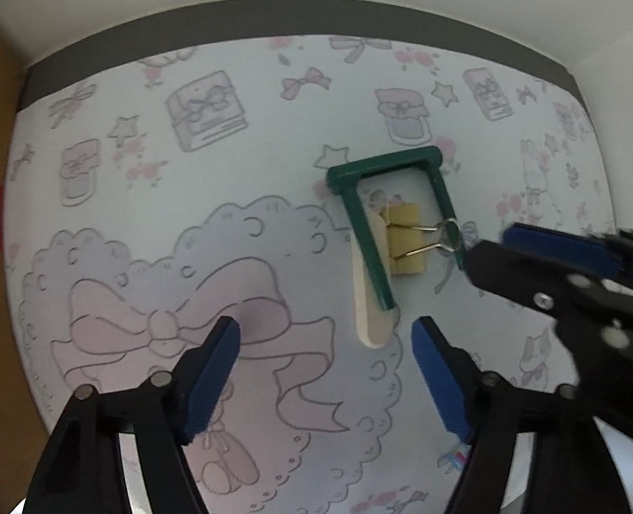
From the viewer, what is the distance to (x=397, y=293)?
0.137 m

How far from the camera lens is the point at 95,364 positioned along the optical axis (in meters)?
0.113

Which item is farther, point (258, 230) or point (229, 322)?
point (258, 230)

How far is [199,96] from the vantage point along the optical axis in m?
0.124

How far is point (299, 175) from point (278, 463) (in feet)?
0.489

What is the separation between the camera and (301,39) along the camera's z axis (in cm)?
13.3

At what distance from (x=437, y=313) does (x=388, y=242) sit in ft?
0.156

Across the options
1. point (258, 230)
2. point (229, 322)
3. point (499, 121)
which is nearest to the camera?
point (229, 322)

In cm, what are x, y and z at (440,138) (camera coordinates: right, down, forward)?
(6.9, -6.6, 14.4)

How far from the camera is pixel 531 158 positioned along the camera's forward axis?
156 mm

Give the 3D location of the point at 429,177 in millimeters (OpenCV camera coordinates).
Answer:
(57, -40, 137)

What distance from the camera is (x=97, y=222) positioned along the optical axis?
0.379 ft

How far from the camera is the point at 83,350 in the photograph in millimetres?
112

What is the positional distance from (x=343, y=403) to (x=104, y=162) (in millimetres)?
173

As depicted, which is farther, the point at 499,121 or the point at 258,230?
the point at 499,121

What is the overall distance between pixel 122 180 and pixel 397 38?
0.594 feet

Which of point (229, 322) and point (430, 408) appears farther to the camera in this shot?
point (430, 408)

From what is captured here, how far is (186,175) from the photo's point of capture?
123 millimetres

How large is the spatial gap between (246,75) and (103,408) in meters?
0.158

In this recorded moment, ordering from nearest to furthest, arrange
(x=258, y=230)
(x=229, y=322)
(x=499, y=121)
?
(x=229, y=322) → (x=258, y=230) → (x=499, y=121)

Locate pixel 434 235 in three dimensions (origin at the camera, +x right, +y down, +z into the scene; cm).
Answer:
(6.1, -1.1, 14.1)

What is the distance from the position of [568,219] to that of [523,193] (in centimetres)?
6.1

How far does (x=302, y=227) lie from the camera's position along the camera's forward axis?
0.131 m
